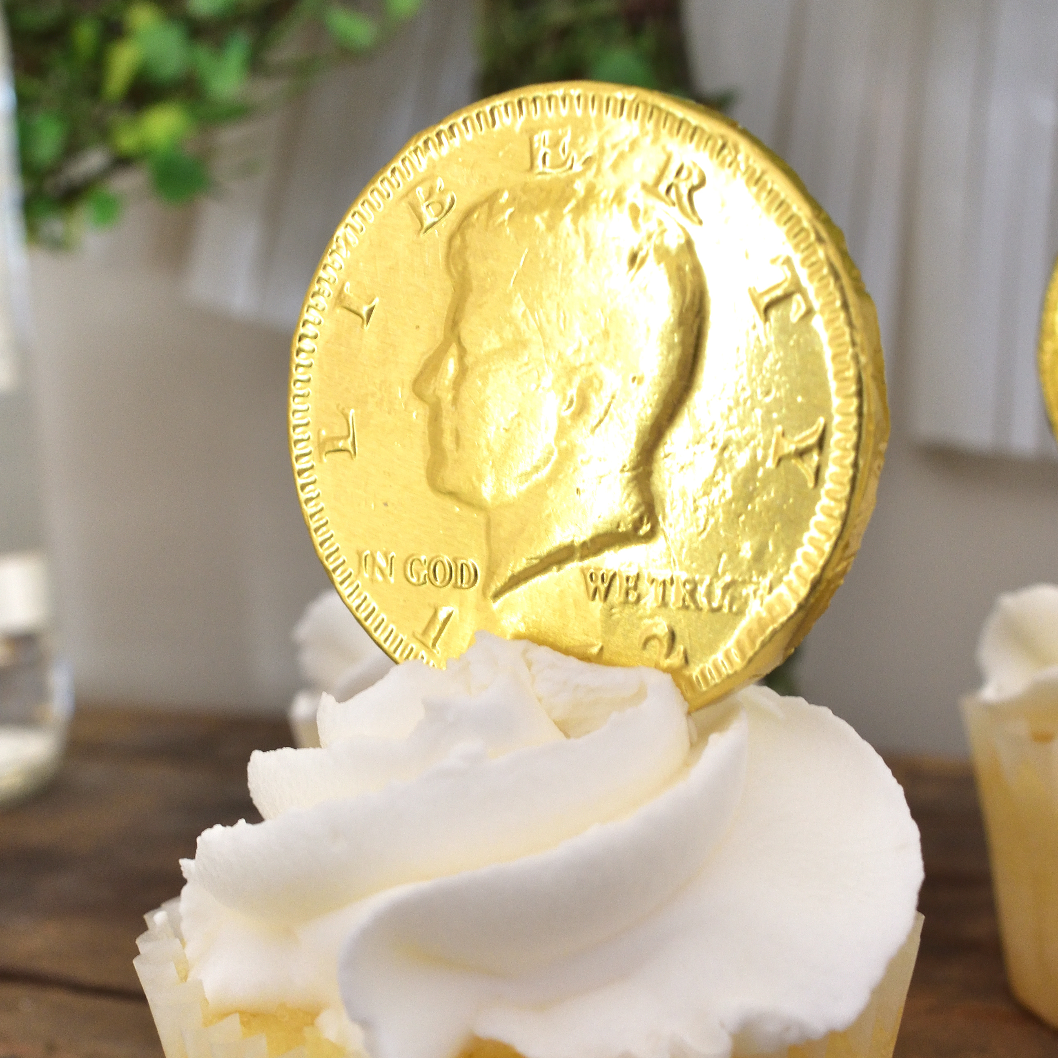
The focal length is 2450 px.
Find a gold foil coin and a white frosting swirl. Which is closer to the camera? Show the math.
Gold foil coin: at (587, 390), depth ~ 20.8 cm
White frosting swirl: at (554, 872), depth ~ 18.8 cm
Compare the depths: 18.8 < 20.8
Closer: white frosting swirl
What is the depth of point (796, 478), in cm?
20.0
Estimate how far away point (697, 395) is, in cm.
20.4
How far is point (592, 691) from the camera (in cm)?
20.6
